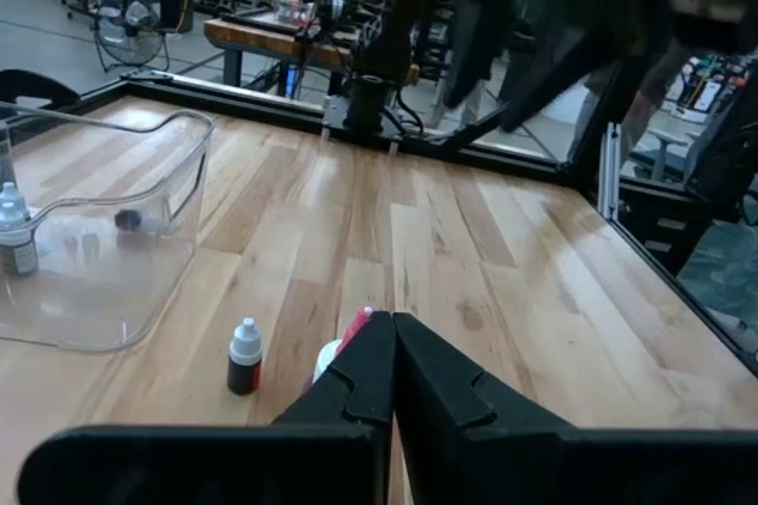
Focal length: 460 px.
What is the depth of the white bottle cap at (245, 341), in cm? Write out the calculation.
Actual size ~ 2.7 cm
Endpoints: (245, 318), (245, 365)
Size in the image = 365 - 318 = 47 px
Distance from the camera = focal length * actual size / size in the image = 460 * 2.7 / 47 = 26.4 cm
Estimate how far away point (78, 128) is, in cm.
55.1
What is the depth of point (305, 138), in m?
0.694
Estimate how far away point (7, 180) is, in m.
0.329
